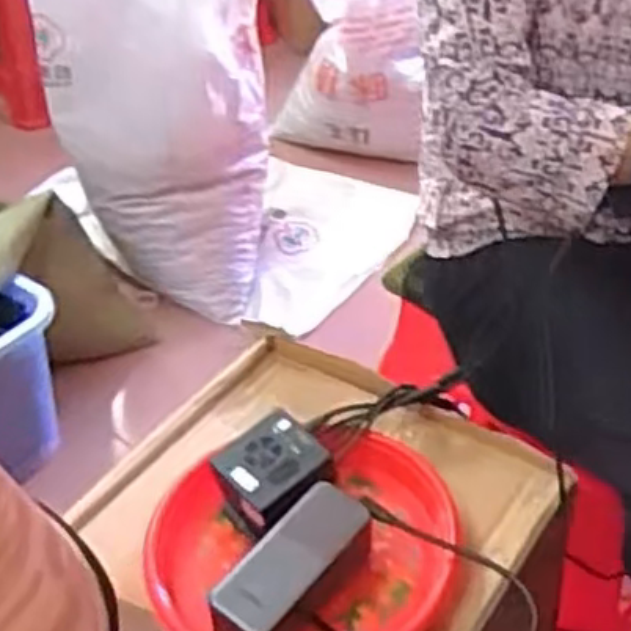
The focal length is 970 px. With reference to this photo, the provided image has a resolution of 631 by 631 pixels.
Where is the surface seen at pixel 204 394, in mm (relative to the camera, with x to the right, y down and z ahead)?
(-104, 74, 922)

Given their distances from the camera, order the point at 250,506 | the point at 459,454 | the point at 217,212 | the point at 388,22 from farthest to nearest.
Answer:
the point at 388,22 → the point at 217,212 → the point at 459,454 → the point at 250,506

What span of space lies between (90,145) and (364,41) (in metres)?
0.611

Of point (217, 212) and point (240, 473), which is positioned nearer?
point (240, 473)

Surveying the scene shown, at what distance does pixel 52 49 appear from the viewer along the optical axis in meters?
1.414

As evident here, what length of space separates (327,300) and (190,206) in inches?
11.72

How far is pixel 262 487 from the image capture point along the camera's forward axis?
0.763 m

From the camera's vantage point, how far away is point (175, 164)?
4.974 feet

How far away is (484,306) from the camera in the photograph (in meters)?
0.901

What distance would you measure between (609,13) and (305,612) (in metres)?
0.532

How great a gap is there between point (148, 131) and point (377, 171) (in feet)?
2.026

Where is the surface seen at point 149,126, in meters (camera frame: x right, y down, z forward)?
(-0.253, -0.290, 1.477)

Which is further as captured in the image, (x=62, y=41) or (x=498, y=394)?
(x=62, y=41)

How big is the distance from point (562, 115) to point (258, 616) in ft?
1.372

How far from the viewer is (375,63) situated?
6.000 ft

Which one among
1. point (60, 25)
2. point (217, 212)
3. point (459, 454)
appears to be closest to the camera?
point (459, 454)

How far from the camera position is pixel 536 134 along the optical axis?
27.99 inches

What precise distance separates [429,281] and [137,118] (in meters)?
0.700

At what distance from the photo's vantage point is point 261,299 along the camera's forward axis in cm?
170.5

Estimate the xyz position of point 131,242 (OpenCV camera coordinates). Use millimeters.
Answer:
(-305, -121, 1611)

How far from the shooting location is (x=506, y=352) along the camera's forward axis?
884 mm

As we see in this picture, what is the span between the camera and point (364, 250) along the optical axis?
1741 millimetres
